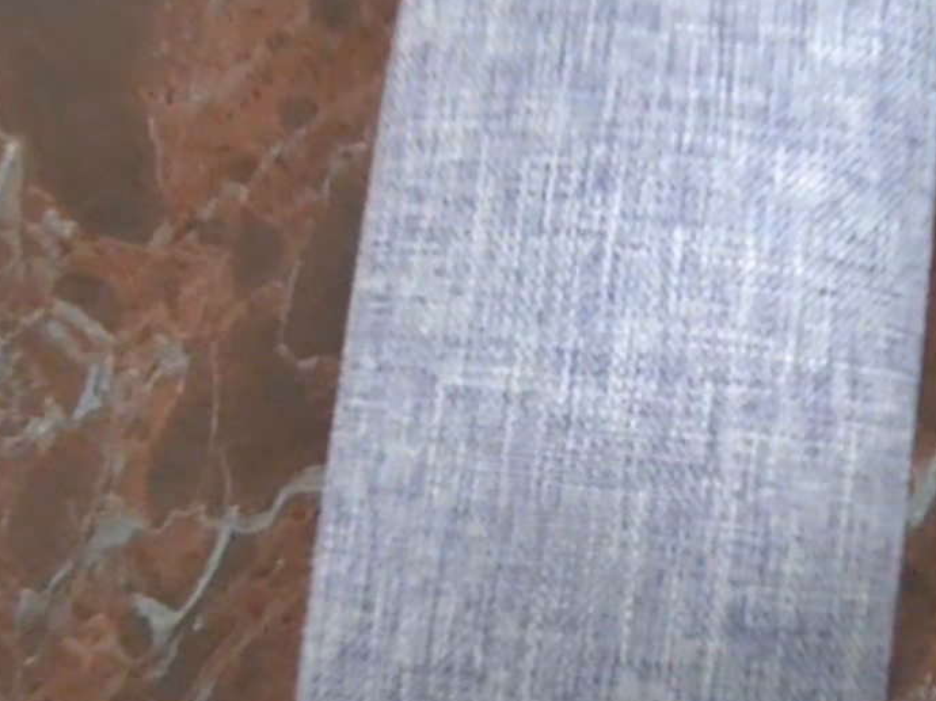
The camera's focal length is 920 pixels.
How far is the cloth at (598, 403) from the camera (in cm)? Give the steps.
True span ≈ 5.9 cm
Opposite edges: (343, 372), (911, 443)
Span in pixels = √((911 − 343)² + (443 − 372)²) = 572 px
Depth = focal length × true span ÷ span in pixels = 920 × 5.9 ÷ 572 = 9.5 cm
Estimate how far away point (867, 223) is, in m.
0.094
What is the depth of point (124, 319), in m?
0.131
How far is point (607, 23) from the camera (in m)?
0.094
